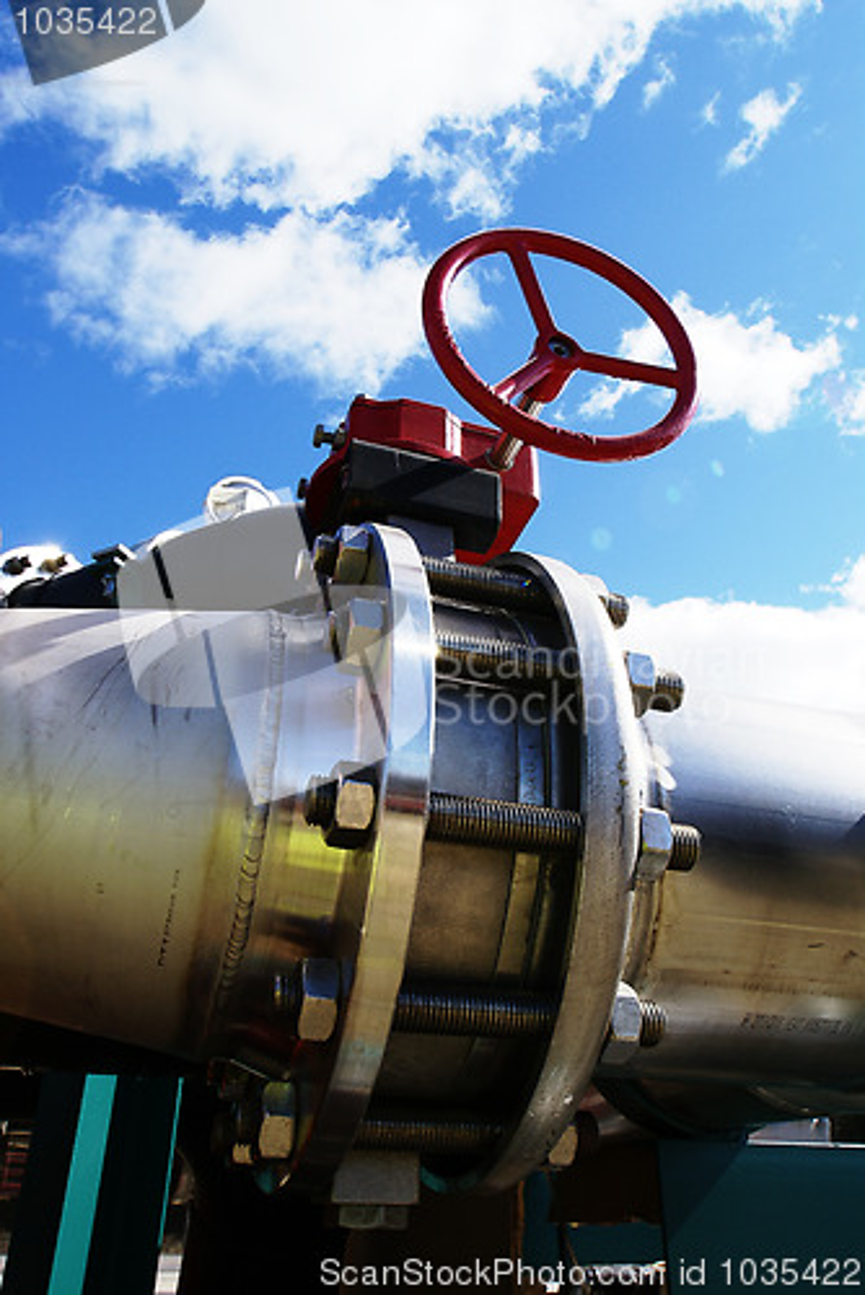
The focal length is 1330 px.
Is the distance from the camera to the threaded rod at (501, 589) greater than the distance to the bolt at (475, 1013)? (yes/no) Yes
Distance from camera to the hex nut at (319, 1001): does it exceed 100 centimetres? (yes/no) No
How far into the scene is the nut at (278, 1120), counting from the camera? 63.3 centimetres
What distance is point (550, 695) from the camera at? 69.2 centimetres
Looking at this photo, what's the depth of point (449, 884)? 65.1 centimetres
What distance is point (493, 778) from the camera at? 67.3 centimetres
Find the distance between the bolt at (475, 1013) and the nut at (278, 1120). 10.7 centimetres
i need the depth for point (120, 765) 66.6 centimetres
